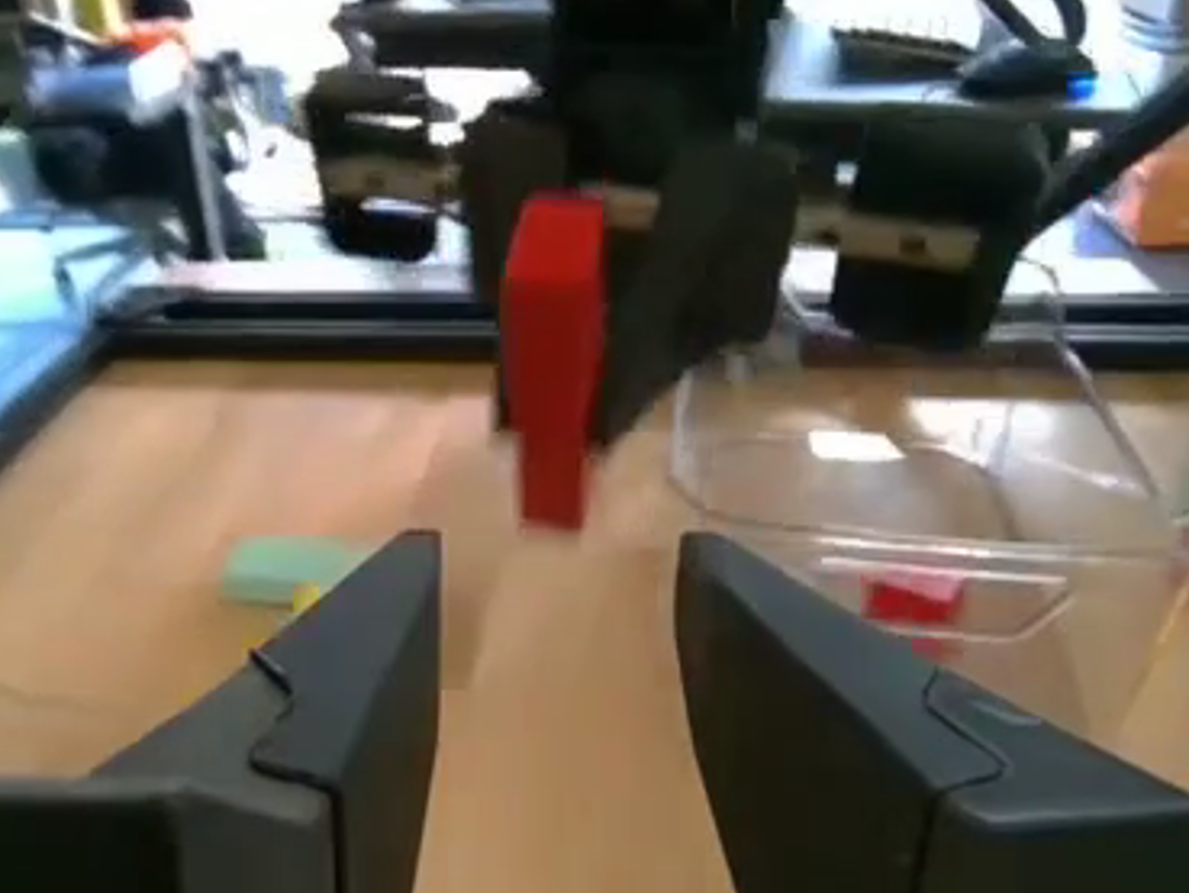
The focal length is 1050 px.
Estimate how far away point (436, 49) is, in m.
1.111
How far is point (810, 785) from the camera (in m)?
0.073
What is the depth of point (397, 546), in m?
0.102
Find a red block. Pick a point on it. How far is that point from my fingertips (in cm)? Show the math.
Where the fingertips would meet: at (554, 585), depth ≈ 11.0 cm
Red block: at (552, 298), depth ≈ 20.2 cm
Ahead = object depth - fingertip depth = 20.2 - 11.0 = 9.2 cm
Right of the fingertips ≈ 0.8 cm
Down from the fingertips ≈ -3.9 cm
Distance = √(ahead² + right² + down²) = √(9.2² + 0.8² + (-3.9)²) = 10.0 cm
